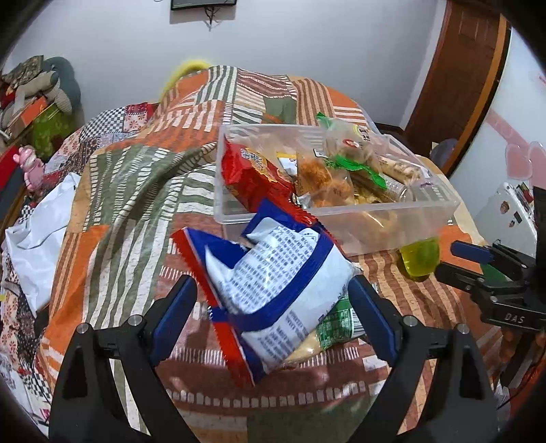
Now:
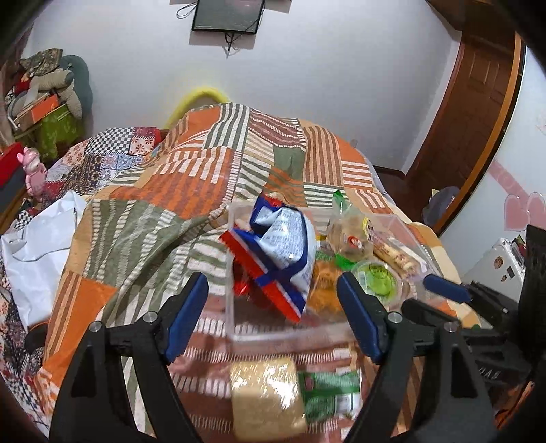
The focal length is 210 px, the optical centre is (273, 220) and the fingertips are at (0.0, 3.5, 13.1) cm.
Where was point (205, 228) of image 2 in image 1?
[200, 162]
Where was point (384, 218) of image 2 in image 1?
[379, 137]
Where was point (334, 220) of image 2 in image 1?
[326, 135]
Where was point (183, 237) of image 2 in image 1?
[177, 169]
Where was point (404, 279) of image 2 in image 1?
[405, 185]
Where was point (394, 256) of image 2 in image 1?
[393, 164]
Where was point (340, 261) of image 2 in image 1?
[340, 160]
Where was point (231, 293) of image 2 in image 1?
[222, 195]
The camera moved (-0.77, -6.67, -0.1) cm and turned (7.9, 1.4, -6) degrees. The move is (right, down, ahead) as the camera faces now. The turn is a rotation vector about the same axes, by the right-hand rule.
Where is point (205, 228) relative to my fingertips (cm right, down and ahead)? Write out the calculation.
In image 1: (200, 162)
Lens distortion: too large to triangulate
Depth ≈ 27.8 cm
Right of the camera ≈ -9.3 cm
Down from the camera ≈ 1.2 cm
Offset = (right, down, depth) − fingertips = (-9.3, 1.2, 27.8) − (0.0, 3.5, 13.1) = (-9.3, -2.3, 14.7) cm
Is that point where the fingertips would close? no
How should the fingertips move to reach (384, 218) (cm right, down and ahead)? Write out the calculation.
In image 1: (379, 137)
Lens distortion: too large to triangulate
Depth ≈ 29.2 cm
Right of the camera ≈ 17.0 cm
Down from the camera ≈ -0.3 cm
Offset = (right, down, depth) − fingertips = (17.0, -0.3, 29.2) − (0.0, 3.5, 13.1) = (17.0, -3.8, 16.1) cm
Is that point where the fingertips would close? no
